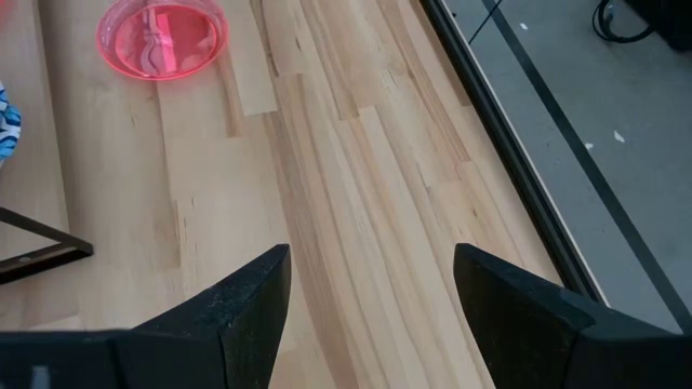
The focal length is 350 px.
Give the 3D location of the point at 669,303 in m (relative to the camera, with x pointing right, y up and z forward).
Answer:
(1.211, -0.393, 1.288)

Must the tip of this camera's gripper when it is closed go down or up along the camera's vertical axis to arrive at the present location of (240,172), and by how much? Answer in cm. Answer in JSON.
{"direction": "up", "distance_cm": 4.6}

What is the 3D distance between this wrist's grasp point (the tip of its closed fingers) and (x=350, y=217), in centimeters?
27.6

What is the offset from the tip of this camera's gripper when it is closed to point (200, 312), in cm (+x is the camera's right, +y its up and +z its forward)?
(-3.6, -0.2, -4.6)

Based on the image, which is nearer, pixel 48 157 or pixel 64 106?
pixel 48 157

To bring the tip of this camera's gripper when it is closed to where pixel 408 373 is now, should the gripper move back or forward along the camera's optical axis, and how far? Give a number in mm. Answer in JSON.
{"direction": "forward", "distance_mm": 220}

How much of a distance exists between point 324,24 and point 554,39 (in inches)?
69.27

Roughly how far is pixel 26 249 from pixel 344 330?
0.286 metres

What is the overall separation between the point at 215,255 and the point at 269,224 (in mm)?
62

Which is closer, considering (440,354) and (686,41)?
(440,354)

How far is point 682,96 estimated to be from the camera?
5.569 ft

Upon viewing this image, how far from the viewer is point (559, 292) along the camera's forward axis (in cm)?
7.3

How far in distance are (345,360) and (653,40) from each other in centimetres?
242.6

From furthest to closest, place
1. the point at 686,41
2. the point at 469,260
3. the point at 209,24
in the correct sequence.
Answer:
the point at 686,41, the point at 209,24, the point at 469,260

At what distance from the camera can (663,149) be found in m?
1.560

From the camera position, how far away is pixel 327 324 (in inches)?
13.34

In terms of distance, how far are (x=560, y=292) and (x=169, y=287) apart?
0.345 metres

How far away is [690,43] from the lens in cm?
176.7

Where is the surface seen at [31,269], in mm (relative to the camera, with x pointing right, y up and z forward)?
(-290, -68, 323)

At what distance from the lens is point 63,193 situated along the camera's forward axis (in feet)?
1.067

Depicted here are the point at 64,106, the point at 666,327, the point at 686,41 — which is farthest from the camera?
the point at 686,41

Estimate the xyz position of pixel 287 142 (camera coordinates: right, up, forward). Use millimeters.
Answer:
(-66, 64, 412)

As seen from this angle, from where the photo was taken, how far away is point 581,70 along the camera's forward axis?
1692 mm

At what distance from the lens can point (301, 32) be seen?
1.583 feet

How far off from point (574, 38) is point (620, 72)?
0.278 metres

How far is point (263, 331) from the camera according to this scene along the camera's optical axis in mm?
78

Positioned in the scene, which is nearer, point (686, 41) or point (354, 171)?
point (354, 171)
